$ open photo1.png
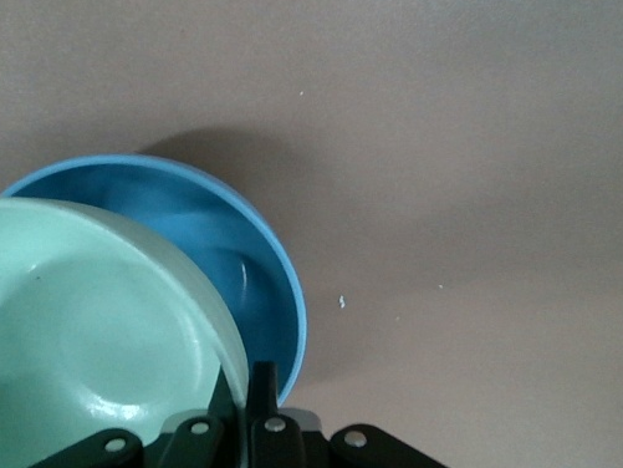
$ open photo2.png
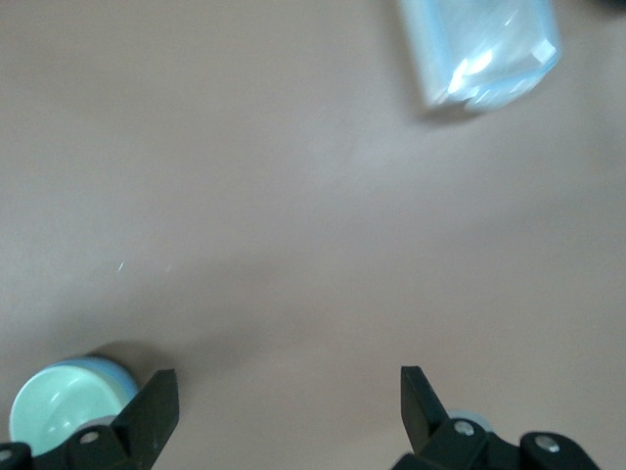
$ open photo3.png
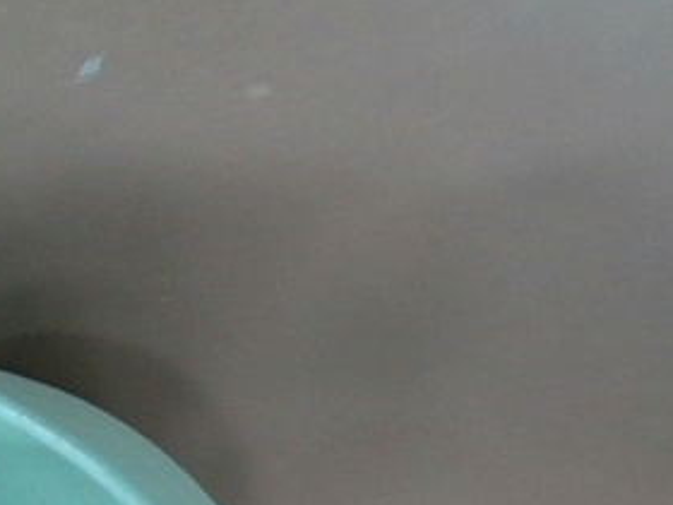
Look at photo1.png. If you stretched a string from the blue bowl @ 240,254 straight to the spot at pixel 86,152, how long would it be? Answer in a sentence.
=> The 3D distance between the blue bowl @ 240,254 and the spot at pixel 86,152 comes to 0.087 m.
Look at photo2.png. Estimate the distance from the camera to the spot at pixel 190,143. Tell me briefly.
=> The spot at pixel 190,143 sits 0.466 m from the camera.
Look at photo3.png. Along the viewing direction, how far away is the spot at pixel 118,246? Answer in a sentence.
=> The scene depth at the spot at pixel 118,246 is 0.299 m.
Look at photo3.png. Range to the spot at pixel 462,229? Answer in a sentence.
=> The spot at pixel 462,229 has a depth from the camera of 0.290 m.
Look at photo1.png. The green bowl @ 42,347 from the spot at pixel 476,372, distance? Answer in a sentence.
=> The direct distance between the green bowl @ 42,347 and the spot at pixel 476,372 works out to 0.210 m.
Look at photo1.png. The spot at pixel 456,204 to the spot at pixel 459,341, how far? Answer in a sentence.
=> A string stretched from the spot at pixel 456,204 to the spot at pixel 459,341 would measure 0.074 m.
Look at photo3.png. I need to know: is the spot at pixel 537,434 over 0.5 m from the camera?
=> Nope.
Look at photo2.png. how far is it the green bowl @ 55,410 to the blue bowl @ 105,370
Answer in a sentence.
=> In the real scene, the green bowl @ 55,410 and the blue bowl @ 105,370 are separated by 0.069 m, point to point.
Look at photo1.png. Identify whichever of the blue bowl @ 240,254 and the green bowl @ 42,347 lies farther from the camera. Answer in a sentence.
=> Of the blue bowl @ 240,254 and the green bowl @ 42,347, the more remote from the camera is the blue bowl.
